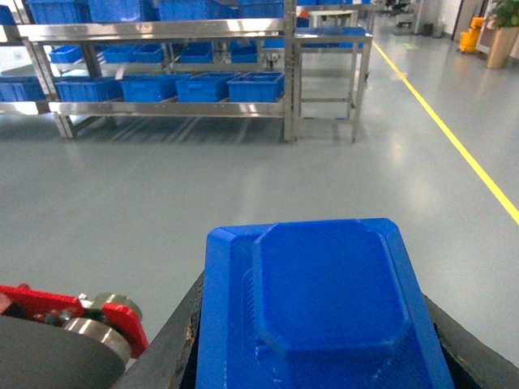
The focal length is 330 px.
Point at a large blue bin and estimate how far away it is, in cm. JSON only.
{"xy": [314, 304], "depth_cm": 6.3}
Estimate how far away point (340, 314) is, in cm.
6.2
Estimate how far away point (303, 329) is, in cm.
6.0
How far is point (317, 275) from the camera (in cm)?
6.6
